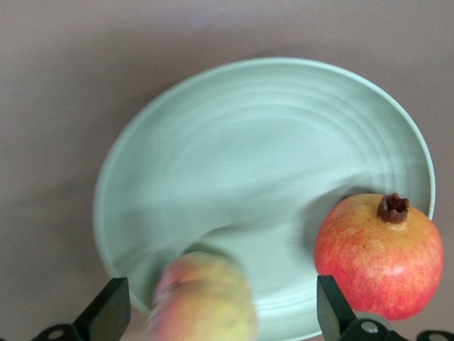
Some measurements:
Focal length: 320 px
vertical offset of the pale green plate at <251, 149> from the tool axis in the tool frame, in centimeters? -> up: 6.5 centimeters
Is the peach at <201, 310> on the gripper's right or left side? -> left
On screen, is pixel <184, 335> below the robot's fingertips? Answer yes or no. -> yes
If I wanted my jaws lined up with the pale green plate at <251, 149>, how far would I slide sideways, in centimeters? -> right: 1.6 centimeters
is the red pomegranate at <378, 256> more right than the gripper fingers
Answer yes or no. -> yes
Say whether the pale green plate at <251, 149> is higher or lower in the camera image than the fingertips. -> higher
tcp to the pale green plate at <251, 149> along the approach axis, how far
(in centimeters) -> 5.6 centimeters
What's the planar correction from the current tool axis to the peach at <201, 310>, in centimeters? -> left: 1.4 centimeters, down: 2.9 centimeters
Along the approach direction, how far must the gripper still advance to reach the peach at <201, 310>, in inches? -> 0.9 inches
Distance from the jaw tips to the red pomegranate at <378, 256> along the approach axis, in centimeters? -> 1.2 centimeters
